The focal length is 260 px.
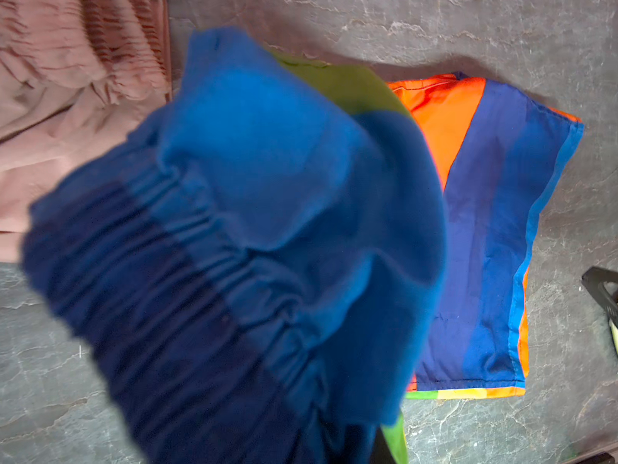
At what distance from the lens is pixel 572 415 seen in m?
0.385

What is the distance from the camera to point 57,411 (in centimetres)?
22.3

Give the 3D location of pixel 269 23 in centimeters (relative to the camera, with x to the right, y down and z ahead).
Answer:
(-3.3, -16.5, 22.3)

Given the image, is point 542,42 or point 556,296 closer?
point 542,42

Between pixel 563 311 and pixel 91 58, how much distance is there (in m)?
0.563

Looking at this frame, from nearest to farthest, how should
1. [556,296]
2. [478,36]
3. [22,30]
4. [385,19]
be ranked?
[22,30] → [385,19] → [478,36] → [556,296]

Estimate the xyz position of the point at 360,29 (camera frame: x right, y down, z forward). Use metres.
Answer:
(0.049, -0.177, 0.240)

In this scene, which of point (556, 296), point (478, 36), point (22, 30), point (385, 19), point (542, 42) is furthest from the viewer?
point (556, 296)

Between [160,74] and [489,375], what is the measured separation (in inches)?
17.01

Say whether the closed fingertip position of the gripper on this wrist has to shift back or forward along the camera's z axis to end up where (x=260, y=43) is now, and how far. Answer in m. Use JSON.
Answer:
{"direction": "forward", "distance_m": 0.128}

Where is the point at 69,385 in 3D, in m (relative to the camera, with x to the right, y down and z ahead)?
(-0.188, 0.114, 0.223)

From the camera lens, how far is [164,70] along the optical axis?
0.629 ft

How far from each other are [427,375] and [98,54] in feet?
1.223

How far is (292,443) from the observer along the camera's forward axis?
0.070m

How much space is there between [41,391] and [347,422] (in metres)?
0.272

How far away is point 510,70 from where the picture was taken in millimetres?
283

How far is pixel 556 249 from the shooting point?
0.333m

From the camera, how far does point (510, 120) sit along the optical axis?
0.896 feet

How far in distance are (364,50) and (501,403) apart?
451mm

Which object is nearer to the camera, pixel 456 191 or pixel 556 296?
pixel 456 191

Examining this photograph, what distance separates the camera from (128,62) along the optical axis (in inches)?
6.88

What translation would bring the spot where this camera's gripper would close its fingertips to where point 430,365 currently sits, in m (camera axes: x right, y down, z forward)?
(0.133, 0.092, 0.193)

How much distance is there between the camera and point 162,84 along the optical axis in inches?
7.42

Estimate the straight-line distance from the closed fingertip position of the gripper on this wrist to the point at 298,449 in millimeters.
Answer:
33

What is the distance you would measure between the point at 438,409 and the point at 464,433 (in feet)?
0.204

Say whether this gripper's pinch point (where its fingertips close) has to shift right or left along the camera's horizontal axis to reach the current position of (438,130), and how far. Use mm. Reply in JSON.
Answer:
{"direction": "right", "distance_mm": 128}

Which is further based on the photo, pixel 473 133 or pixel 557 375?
pixel 557 375
